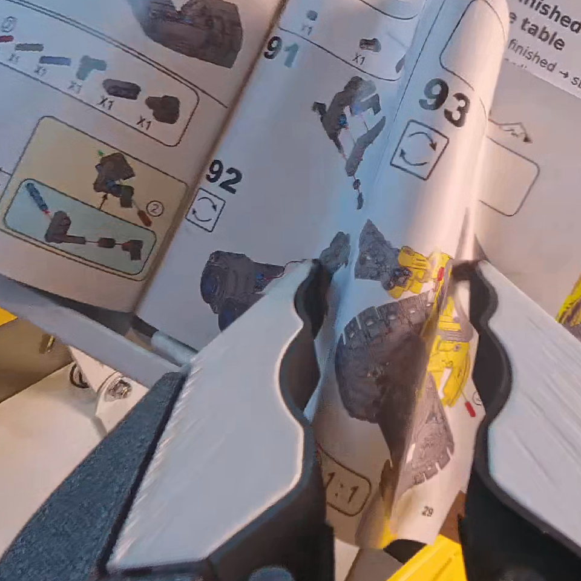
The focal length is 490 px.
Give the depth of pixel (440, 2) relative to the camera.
12.4 centimetres, roughly.
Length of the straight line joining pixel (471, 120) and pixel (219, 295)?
About 9.2 centimetres apart.
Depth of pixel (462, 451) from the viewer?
Maybe 13.9 centimetres.
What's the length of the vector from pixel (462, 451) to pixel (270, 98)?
Best guess: 12.4 centimetres.
